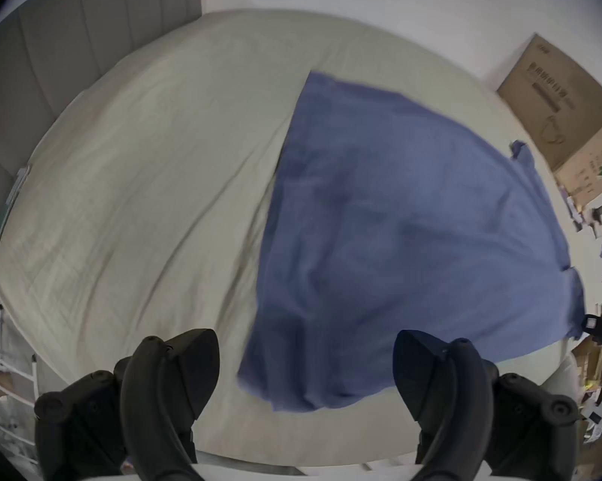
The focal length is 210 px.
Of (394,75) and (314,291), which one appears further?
(394,75)

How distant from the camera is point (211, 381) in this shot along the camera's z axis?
0.085 m

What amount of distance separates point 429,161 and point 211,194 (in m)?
0.240

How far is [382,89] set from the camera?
0.266 metres

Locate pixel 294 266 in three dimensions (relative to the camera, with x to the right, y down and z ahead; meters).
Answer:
(-0.005, 0.018, 0.145)

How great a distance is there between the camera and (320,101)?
0.737 feet

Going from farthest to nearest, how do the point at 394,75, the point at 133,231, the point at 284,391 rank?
the point at 394,75
the point at 133,231
the point at 284,391

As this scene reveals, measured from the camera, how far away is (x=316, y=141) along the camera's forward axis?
0.639ft

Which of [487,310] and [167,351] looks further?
[487,310]

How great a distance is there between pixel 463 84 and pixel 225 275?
83.0 centimetres

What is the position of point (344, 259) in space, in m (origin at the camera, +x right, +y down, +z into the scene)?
(0.031, 0.014, 0.151)

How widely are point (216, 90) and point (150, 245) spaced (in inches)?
8.30

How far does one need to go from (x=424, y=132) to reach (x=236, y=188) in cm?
25.8

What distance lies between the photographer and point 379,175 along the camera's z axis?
0.190m

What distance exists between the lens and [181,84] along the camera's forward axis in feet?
0.719

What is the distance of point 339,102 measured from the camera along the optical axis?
0.230 meters

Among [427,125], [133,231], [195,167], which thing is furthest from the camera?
[427,125]

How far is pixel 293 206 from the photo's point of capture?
0.534 ft

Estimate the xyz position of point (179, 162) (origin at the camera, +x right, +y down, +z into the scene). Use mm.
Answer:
(-112, -71, 168)

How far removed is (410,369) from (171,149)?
0.250 metres

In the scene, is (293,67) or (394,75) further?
(394,75)

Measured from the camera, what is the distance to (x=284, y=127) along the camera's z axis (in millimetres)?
198

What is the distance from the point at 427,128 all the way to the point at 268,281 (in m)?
0.295
